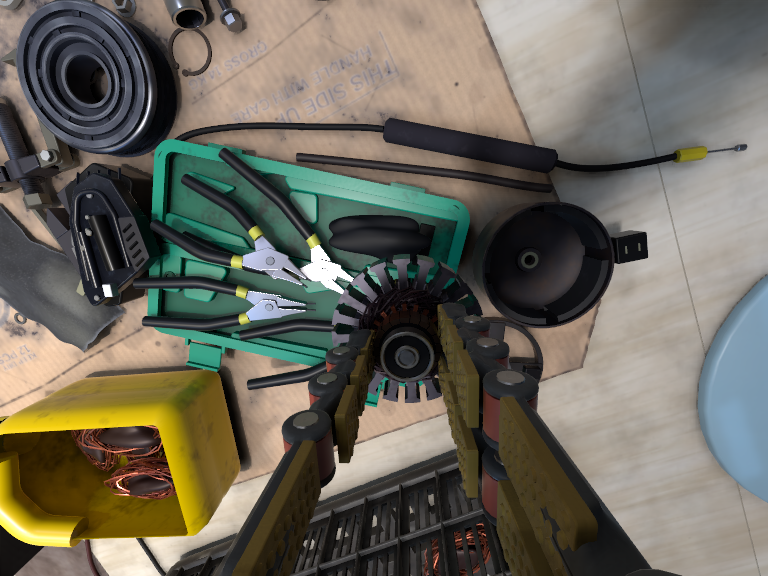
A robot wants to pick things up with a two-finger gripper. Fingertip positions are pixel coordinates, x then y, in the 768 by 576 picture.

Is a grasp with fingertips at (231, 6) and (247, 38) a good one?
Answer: Yes

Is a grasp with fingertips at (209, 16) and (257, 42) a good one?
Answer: No

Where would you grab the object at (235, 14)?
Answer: [[226, 5], [245, 43]]

